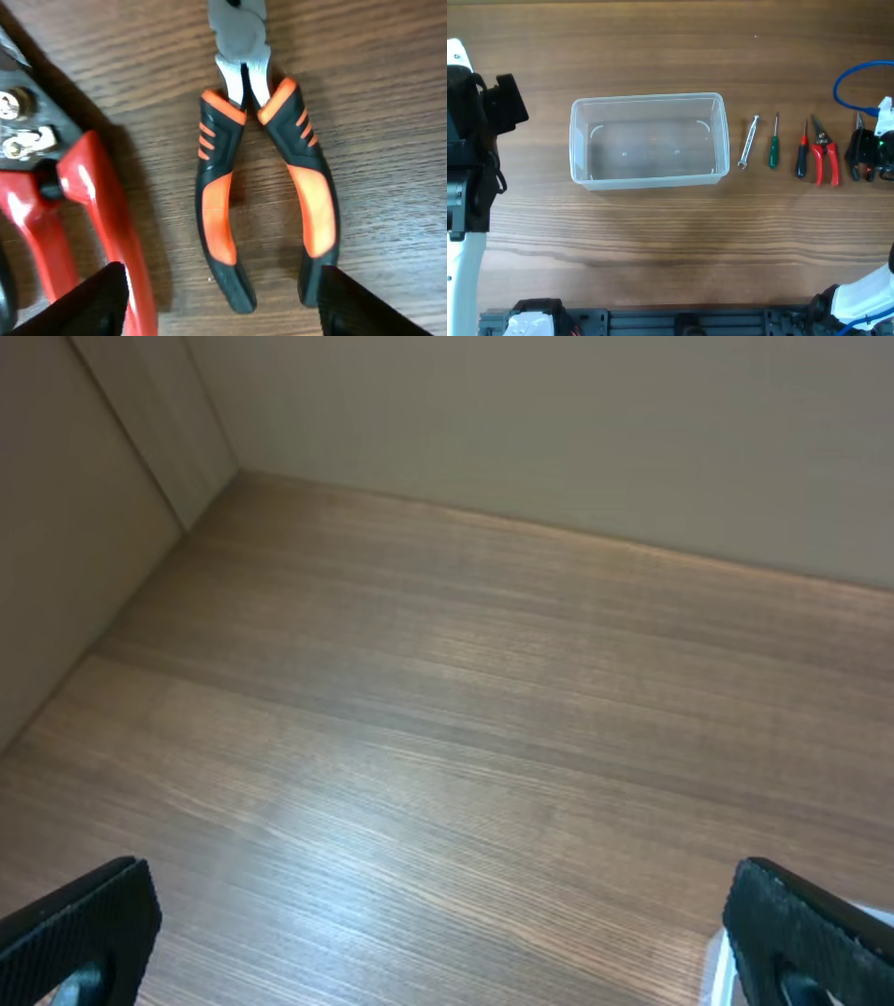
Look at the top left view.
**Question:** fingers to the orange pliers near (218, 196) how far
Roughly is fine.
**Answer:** 28 millimeters

